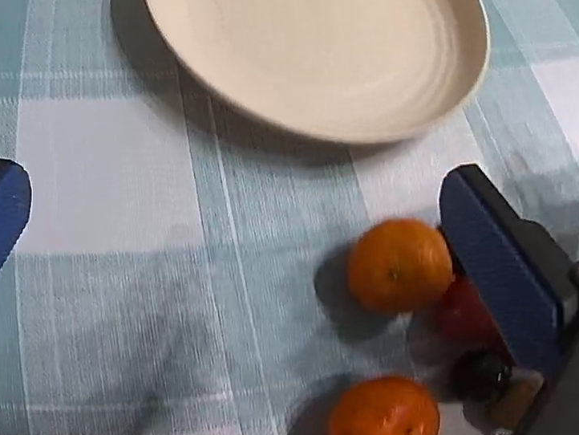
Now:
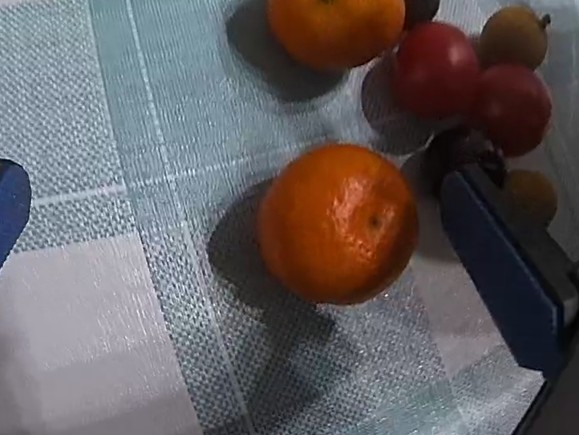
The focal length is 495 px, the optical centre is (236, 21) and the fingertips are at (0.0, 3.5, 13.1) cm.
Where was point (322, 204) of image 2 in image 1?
[376, 421]
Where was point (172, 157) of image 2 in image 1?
[268, 374]
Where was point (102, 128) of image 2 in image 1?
[216, 351]
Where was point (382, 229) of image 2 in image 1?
out of view
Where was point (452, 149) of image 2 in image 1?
[473, 370]
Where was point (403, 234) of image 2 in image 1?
out of view
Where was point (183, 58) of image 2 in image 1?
[279, 302]
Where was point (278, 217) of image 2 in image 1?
[343, 423]
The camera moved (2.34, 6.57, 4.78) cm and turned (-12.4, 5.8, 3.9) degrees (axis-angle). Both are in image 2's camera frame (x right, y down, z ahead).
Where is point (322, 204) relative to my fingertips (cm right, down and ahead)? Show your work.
Same point in image 1: (376, 421)
Lens distortion: too large to triangulate
Depth ≈ 11.7 cm
Right of the camera ≈ 2.2 cm
Down from the camera ≈ 4.6 cm
From the fingertips = (right, down, depth) − fingertips = (2.2, 4.6, 11.7) − (0.0, 3.5, 13.1) = (2.2, 1.1, -1.4) cm
Would the fingertips close on that exact spot? maybe
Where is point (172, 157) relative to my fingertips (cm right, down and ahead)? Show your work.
Same point in image 1: (268, 374)
Lens distortion: too large to triangulate
Depth ≈ 14.9 cm
Right of the camera = (x − centre x) × depth / focal length = (172 − 236) × 14.9 / 495 = -1.9 cm
Down from the camera = (y − centre y) × depth / focal length = (157 − 21) × 14.9 / 495 = 4.1 cm
From the fingertips = (right, down, depth) − fingertips = (-1.9, 4.1, 14.9) − (0.0, 3.5, 13.1) = (-1.9, 0.6, 1.8) cm
Would the fingertips close on that exact spot? no
